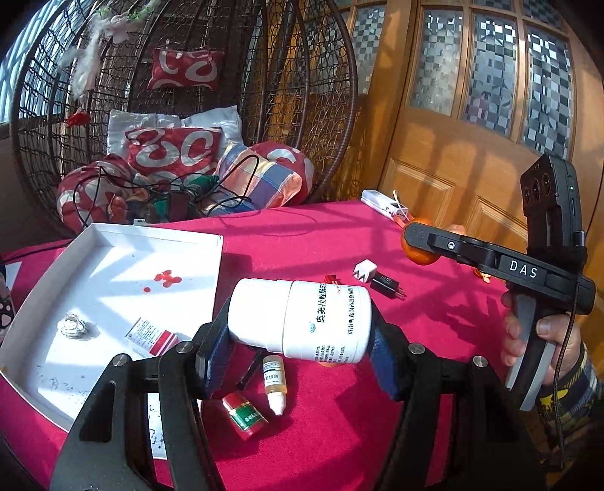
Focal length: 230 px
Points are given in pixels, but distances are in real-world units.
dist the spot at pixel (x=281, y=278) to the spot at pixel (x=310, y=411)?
About 19.9 centimetres apart.
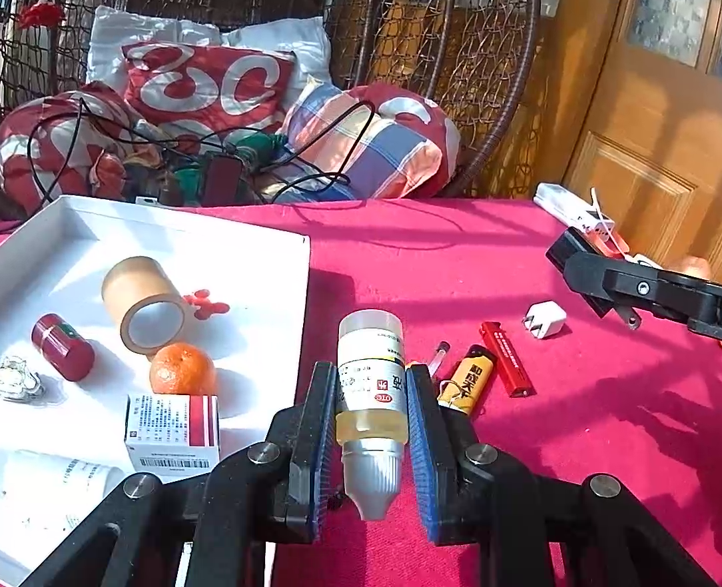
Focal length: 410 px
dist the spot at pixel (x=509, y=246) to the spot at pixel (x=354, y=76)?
About 59.9 centimetres apart.
